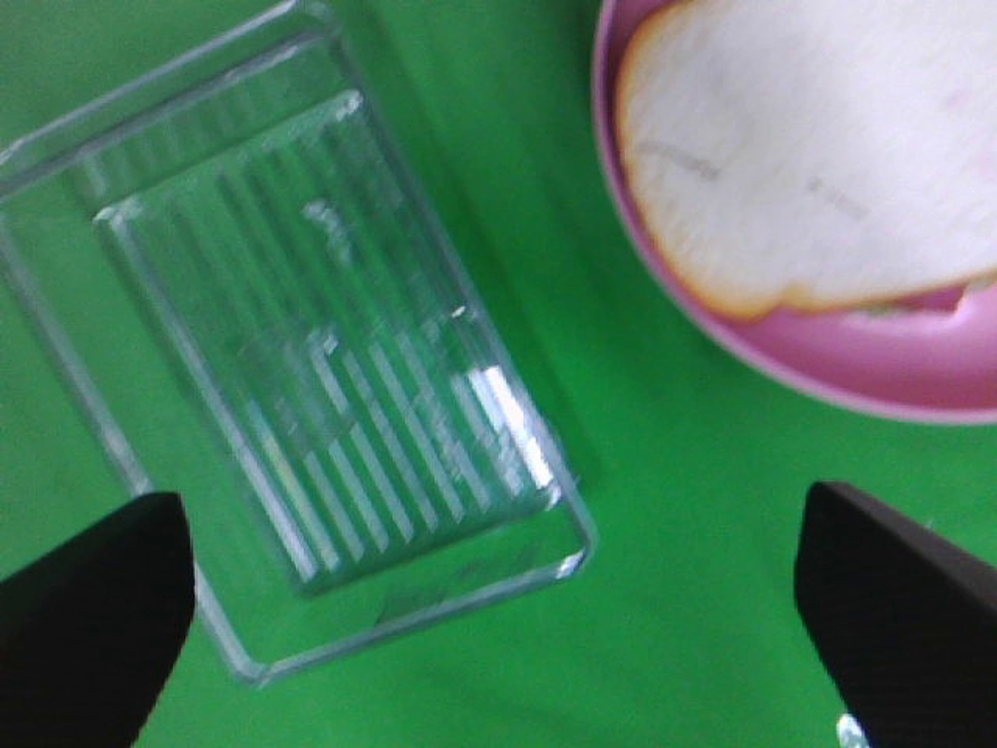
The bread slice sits 175 mm from the gripper's fingertips.
